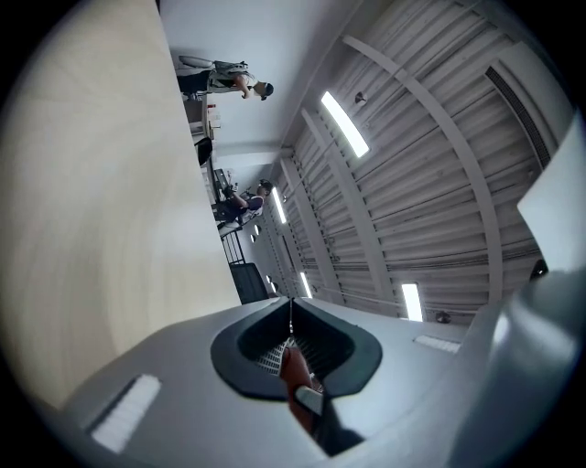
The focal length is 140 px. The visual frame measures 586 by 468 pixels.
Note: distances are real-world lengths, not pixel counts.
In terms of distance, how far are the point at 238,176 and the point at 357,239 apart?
3.95 metres

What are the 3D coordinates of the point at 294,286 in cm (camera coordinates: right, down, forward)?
(5.1, 188.2, 445.0)

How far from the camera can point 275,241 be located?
14.706ft

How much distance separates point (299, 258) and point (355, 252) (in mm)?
2058

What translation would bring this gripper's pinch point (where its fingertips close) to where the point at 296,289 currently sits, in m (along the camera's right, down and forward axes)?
(0.104, 1.930, 4.341)

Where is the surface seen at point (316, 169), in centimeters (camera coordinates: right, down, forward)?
(58.5, -153.3, 325.8)

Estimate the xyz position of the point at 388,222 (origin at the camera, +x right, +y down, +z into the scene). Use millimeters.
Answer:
(1562, -134, 1993)

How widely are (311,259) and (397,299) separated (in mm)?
2589

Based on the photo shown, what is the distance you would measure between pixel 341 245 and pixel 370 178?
1.67 metres

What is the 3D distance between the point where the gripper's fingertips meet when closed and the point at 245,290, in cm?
133.1

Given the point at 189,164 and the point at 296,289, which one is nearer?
the point at 189,164

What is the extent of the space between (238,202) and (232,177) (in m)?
2.85

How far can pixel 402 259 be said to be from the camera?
1880mm

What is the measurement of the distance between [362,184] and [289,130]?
245.1 centimetres

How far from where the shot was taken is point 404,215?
68.02 inches

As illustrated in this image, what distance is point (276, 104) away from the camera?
2366 millimetres

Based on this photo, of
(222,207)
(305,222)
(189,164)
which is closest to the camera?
(189,164)

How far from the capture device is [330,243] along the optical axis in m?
3.51

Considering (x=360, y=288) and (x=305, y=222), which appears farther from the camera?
(x=305, y=222)

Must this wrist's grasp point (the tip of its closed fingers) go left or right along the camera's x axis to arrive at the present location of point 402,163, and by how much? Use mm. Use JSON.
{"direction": "right", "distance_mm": 1538}

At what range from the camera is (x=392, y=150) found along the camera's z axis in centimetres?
159.3

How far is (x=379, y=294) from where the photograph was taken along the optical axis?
2.14 metres

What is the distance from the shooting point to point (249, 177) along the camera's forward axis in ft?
14.60

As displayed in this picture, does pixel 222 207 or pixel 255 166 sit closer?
pixel 222 207

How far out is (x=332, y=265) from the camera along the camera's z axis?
3.65 meters

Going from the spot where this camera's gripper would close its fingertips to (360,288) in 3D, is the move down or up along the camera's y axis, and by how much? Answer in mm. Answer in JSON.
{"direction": "down", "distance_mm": 1288}

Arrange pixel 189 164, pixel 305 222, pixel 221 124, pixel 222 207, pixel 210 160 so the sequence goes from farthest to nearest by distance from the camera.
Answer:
pixel 305 222 > pixel 221 124 > pixel 222 207 > pixel 210 160 > pixel 189 164
